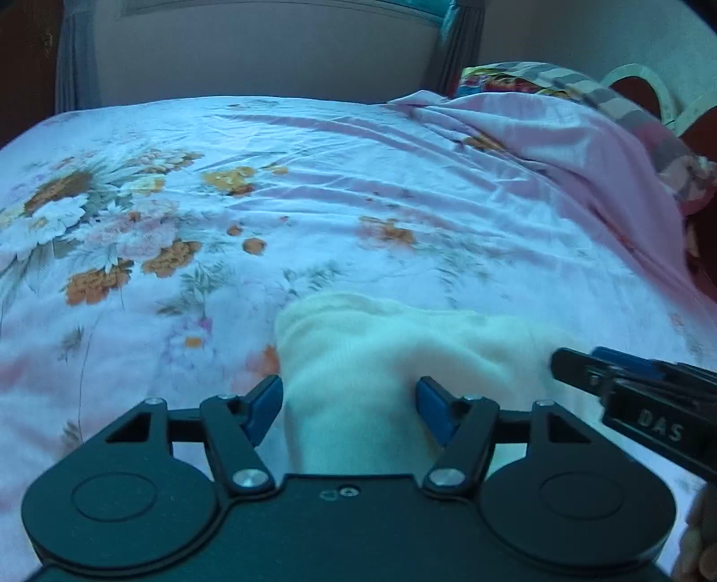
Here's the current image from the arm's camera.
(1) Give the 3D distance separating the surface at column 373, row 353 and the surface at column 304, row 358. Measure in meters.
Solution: 0.034
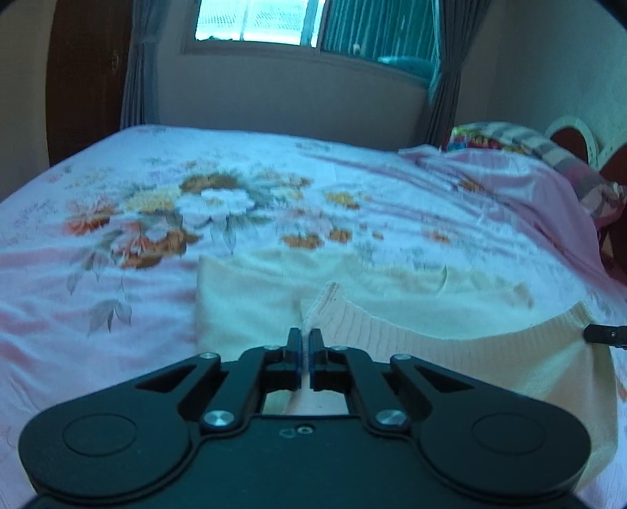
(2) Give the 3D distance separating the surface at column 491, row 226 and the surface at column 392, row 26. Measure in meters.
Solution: 1.823
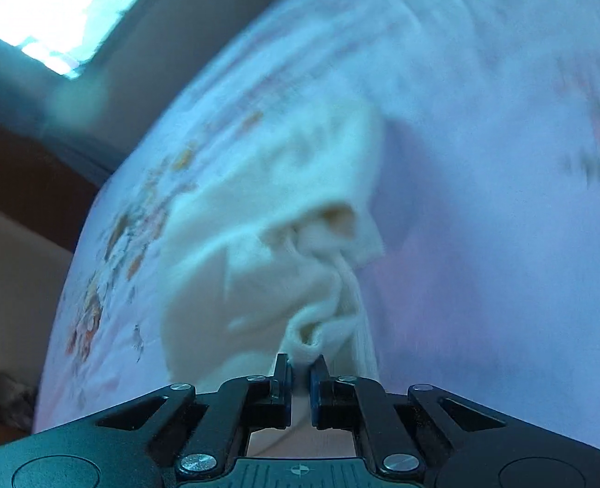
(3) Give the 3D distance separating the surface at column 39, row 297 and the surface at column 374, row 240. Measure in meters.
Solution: 2.806
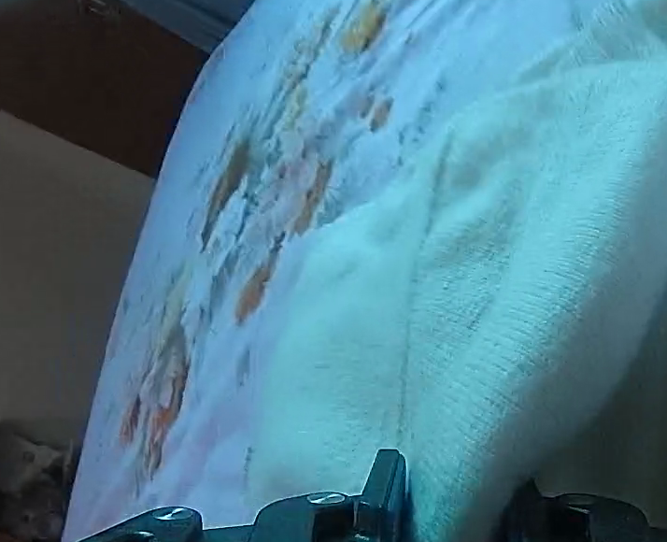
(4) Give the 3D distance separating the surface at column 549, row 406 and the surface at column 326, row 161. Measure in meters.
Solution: 0.348
